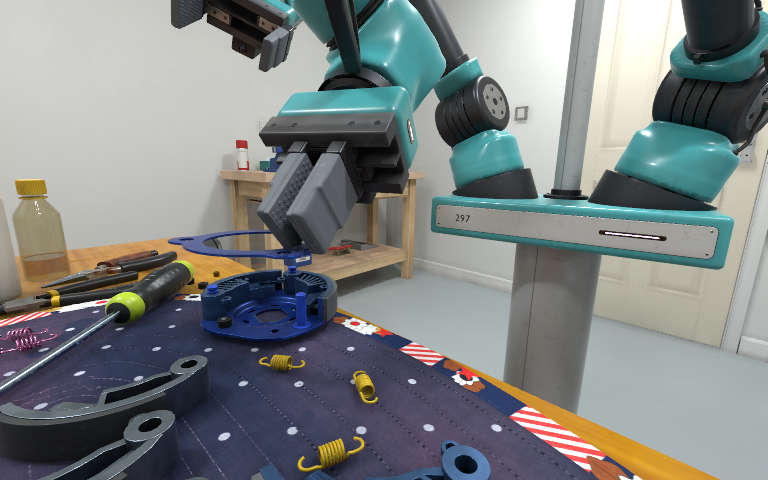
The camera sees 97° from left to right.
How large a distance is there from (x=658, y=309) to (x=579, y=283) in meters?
1.69

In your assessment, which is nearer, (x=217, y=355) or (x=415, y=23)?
(x=217, y=355)

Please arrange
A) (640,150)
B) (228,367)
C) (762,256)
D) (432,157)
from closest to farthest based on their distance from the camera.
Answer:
(228,367), (640,150), (762,256), (432,157)

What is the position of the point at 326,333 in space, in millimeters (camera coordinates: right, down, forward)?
(-47, 76, 280)

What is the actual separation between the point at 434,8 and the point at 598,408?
1455 mm

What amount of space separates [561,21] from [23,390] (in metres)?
2.62

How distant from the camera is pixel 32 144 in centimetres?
149.1

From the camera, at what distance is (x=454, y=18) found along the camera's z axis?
2.48m

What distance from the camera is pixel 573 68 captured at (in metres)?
0.69

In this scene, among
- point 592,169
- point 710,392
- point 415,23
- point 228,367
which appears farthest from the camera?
point 592,169

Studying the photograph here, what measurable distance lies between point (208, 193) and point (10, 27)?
1.00 meters

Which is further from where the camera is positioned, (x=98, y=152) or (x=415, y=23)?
(x=98, y=152)

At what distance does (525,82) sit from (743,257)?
58.38 inches

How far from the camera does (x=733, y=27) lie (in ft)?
1.49

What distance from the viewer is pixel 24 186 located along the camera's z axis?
37.8cm

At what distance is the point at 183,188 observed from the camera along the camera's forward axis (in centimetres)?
194.6

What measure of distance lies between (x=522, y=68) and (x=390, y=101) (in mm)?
2412

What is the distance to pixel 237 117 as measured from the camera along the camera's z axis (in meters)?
2.10

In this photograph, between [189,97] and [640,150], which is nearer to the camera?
[640,150]

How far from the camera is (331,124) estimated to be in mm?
220

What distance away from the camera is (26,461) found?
0.506ft

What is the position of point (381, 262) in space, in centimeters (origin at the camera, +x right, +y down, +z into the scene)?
(-1.8, 16.6, 252.3)

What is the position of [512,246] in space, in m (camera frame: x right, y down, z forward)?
(0.911, 0.046, 2.428)
